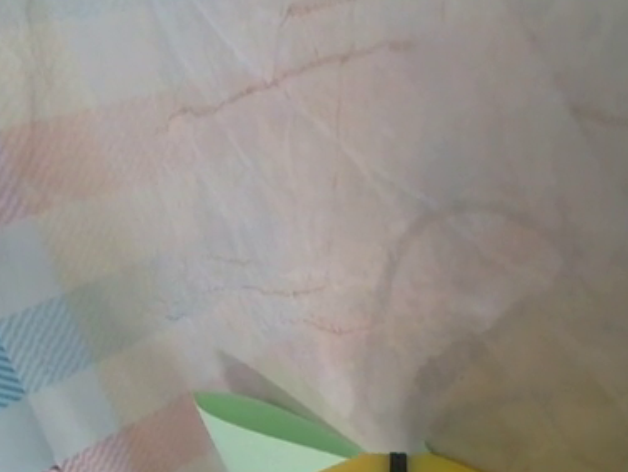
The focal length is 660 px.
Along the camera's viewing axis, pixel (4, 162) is 10 inches out.
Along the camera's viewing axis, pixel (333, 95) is 3 inches out.
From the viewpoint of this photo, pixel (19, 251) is 13 inches away.
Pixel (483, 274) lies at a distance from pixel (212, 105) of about 2 inches.
